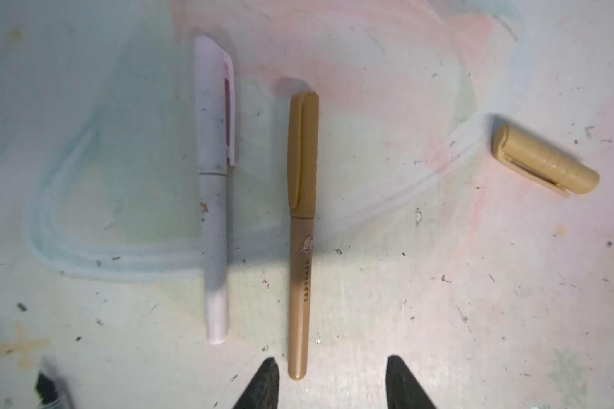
Between the pink pen near (214, 190) and the loose gold cap near (545, 159), which has the smaller pixel column number, counting from the image's left edge: the loose gold cap near (545, 159) or the pink pen near (214, 190)? Format: JSON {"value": "the pink pen"}
Scanning this image right to left, as in Arabic, would you reach the loose gold cap near (545, 159) before or after the centre? Format: JSON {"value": "before"}
If the image were rotated a full 360 degrees, which side would the pink pen near (214, 190) be on, right or left? Format: JSON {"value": "left"}
